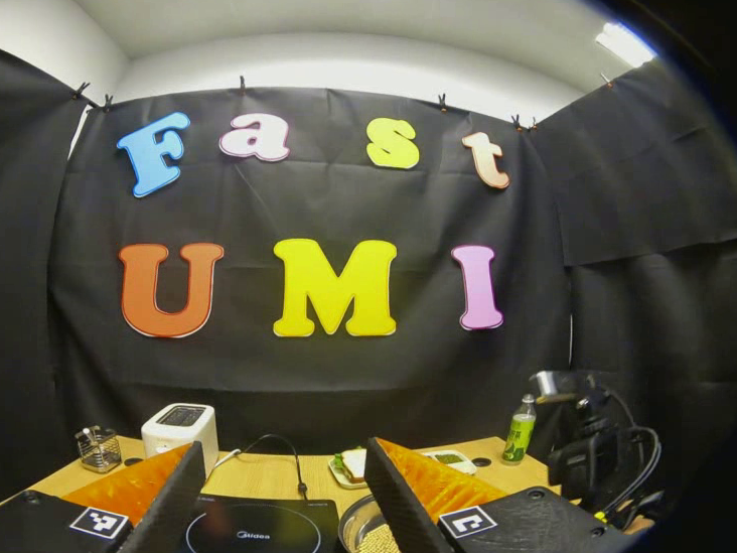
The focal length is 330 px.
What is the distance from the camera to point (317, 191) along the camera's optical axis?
3.019ft

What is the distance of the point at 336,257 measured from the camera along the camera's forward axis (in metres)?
0.90

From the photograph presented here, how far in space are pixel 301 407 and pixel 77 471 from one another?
2.006 ft

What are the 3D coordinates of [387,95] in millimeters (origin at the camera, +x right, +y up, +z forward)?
(119, 788, 1062)

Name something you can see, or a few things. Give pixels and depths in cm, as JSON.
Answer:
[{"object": "pot", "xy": [361, 526], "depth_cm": 35.1}]

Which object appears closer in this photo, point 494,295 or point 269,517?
point 269,517

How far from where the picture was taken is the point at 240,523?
33.8 cm

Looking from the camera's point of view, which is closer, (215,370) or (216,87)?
(215,370)

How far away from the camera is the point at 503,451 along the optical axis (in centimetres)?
65.2

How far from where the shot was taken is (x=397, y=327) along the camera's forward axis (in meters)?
0.90

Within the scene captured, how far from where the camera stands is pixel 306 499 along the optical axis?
46.4cm

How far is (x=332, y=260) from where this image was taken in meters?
0.90

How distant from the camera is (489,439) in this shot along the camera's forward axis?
80.7 cm

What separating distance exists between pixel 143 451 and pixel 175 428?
0.838 feet

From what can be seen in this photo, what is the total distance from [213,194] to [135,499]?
0.94 metres

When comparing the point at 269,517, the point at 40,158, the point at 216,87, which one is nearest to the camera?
the point at 269,517

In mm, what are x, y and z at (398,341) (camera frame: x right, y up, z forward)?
(88, -205, 888)

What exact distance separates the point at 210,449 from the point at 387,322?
592 millimetres
